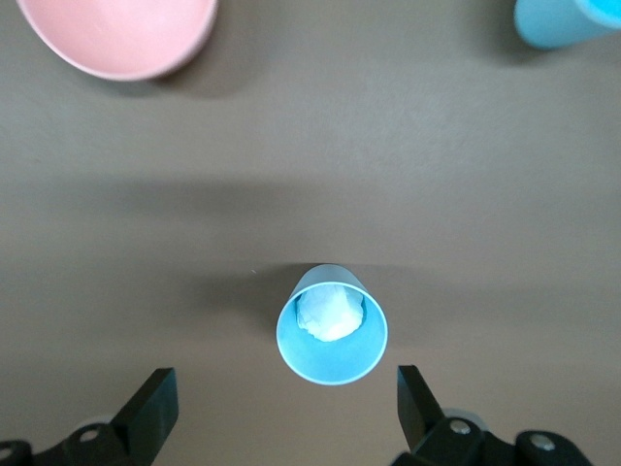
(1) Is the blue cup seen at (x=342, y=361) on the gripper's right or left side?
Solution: right
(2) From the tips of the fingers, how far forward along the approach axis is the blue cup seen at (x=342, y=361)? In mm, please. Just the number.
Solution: 115
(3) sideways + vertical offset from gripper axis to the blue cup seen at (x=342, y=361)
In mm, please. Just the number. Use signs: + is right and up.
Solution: 34, -50
